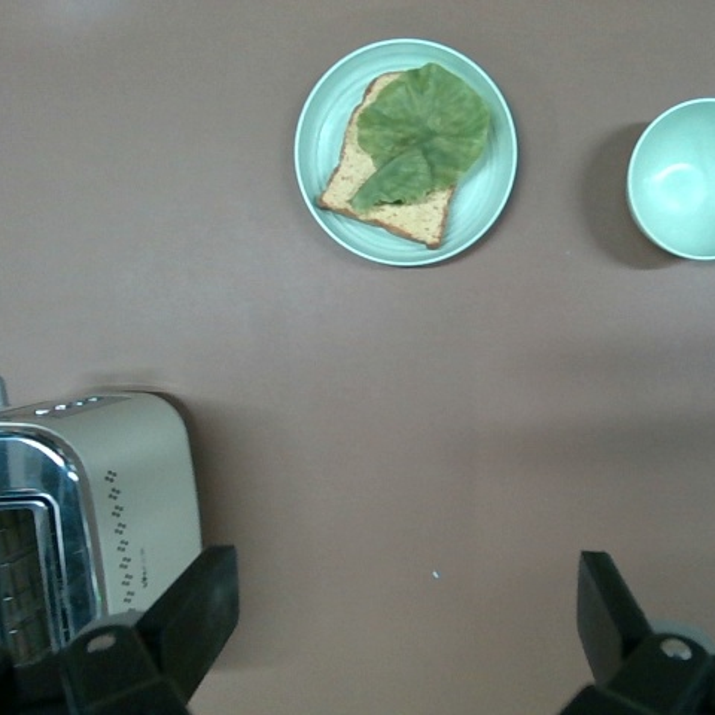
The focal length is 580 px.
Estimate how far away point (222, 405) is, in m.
0.555
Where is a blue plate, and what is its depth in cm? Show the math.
Location: (481, 194)
Edges: (406, 39), (406, 265)
Span in the image = 265 - 39 = 226 px
Physical span ≈ 20.1 cm
Distance from the camera = focal length · physical span / span in the image = 580 · 20.1 / 226 = 51.6 cm
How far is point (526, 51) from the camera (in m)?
0.527
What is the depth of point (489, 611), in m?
0.570
